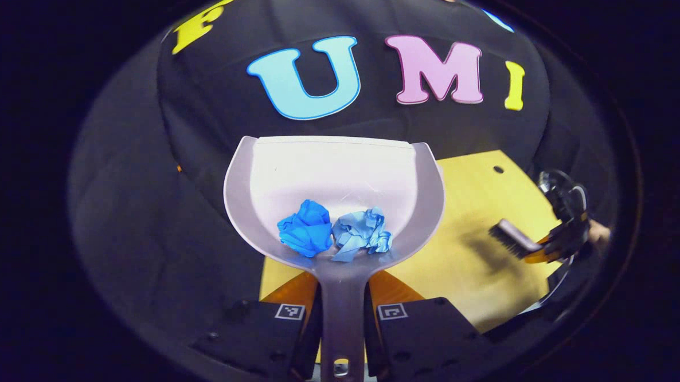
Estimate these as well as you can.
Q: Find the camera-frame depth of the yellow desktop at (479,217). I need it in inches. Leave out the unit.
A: 12.5
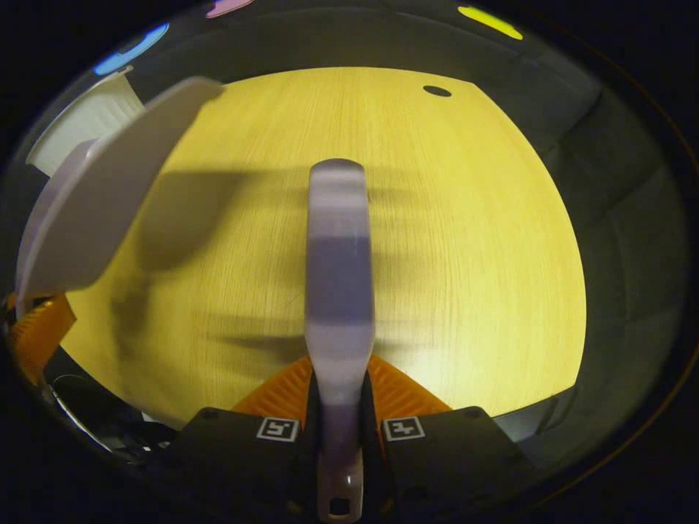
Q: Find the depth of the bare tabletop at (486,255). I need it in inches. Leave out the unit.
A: 7.3
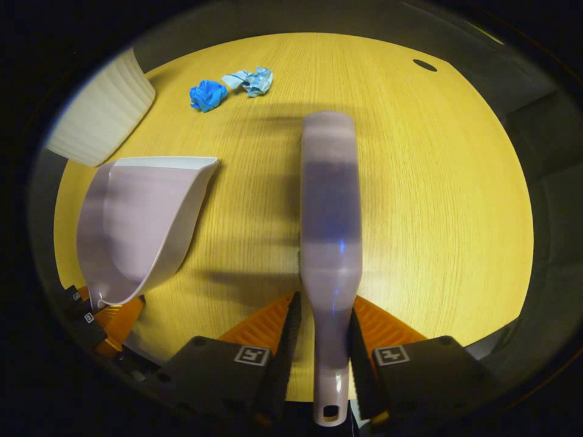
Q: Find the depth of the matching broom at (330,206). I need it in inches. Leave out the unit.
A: 4.3
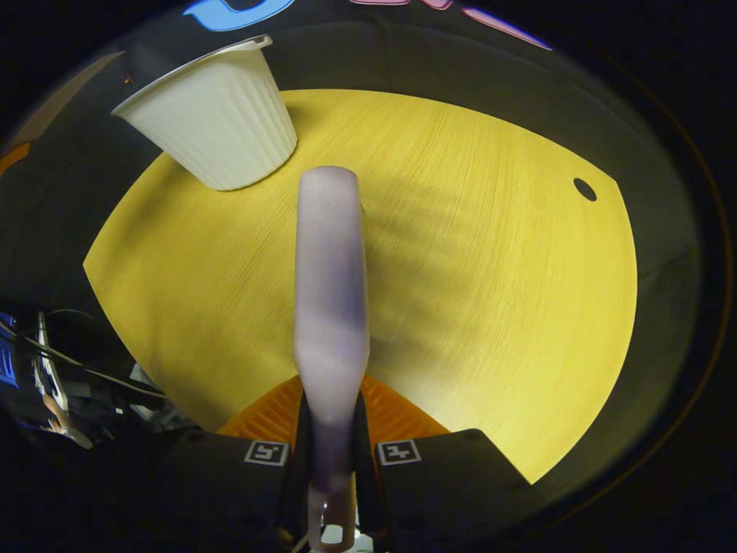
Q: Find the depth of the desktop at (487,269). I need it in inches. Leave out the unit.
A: 8.6
